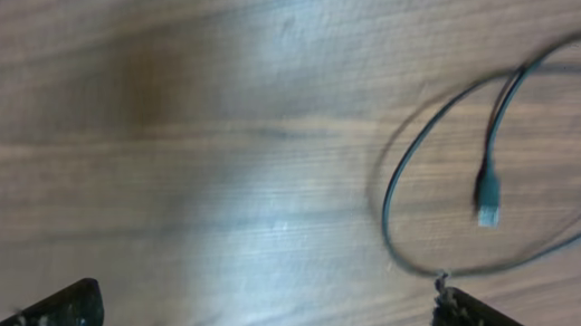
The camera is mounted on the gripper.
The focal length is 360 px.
left or right for the small plug -> Right for the small plug.
How much distance separates the camera from the small plug? -> Approximately 27.2 centimeters.
